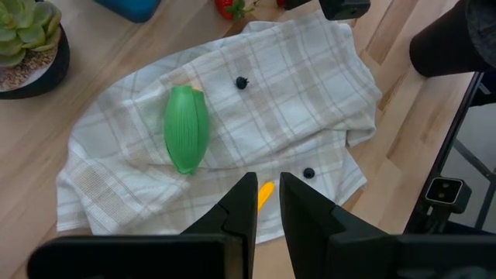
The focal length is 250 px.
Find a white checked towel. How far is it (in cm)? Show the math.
Pixel: (287, 122)
Endpoints: (69, 153), (378, 99)
Span in pixels = √((378 - 69)² + (153 - 99)²) = 314 px
Real span ≈ 38.0 cm
Depth = focal length · real span / span in pixels = 250 · 38.0 / 314 = 30.3 cm
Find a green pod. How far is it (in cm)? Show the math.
Pixel: (187, 121)
Endpoints: (186, 86), (186, 173)
Span in pixels = 173 - 86 = 87 px
Real span ≈ 8.9 cm
Depth = focal length · real span / span in pixels = 250 · 8.9 / 87 = 25.6 cm
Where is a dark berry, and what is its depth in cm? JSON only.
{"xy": [242, 81], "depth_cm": 29.9}
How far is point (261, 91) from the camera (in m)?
0.32
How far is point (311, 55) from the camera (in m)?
0.35
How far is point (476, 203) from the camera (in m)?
1.70
